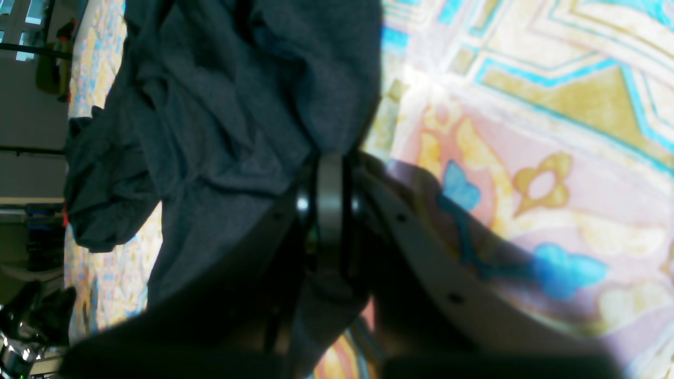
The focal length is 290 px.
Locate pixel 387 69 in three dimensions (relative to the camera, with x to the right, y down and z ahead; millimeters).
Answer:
(22, -51, 121)

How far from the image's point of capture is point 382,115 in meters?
0.12

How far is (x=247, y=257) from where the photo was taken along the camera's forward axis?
0.07 m

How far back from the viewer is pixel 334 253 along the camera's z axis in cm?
9.5

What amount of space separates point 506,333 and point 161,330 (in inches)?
2.32

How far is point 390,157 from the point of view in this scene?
0.400 ft

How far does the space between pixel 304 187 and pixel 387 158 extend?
0.04 meters

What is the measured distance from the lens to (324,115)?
126 mm

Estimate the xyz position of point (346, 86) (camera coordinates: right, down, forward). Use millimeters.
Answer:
(4, -43, 120)

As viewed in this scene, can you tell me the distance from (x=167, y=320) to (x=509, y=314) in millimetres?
62

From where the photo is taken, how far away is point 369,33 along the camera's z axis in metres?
0.12

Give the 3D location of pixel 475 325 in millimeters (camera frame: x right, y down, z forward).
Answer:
(24, 24, 50)

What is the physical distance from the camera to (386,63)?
121 mm

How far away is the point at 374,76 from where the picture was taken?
0.12 metres

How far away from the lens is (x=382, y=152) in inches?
4.79
